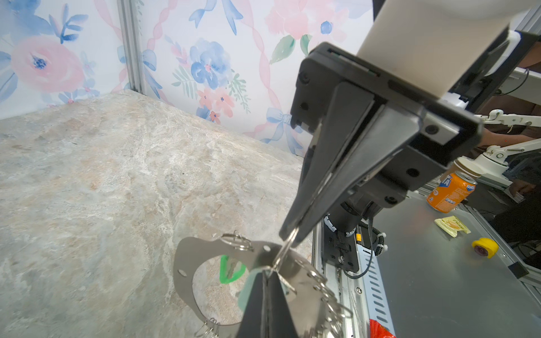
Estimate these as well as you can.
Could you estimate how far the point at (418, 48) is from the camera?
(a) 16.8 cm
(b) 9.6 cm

b

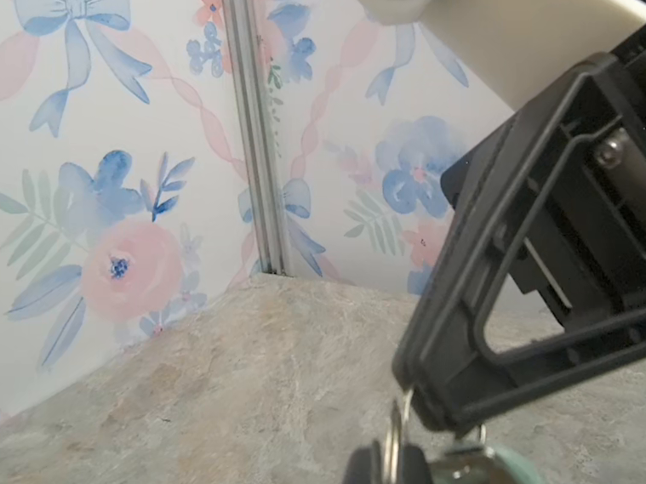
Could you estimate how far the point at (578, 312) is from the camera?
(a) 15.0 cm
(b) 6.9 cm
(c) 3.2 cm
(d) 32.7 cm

a

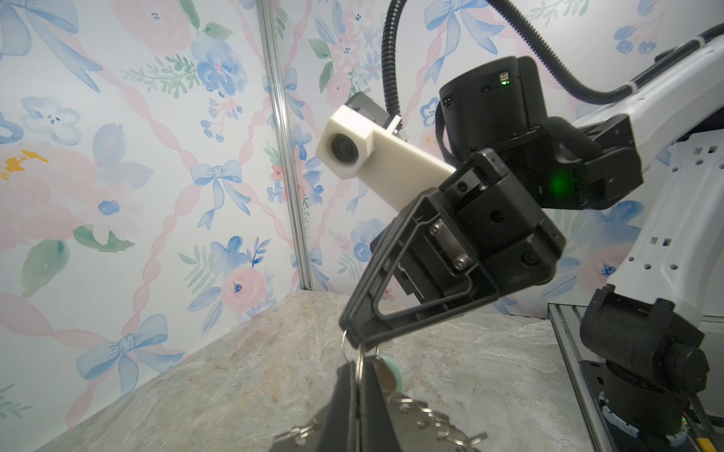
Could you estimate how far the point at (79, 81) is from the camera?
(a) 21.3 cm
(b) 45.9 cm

b

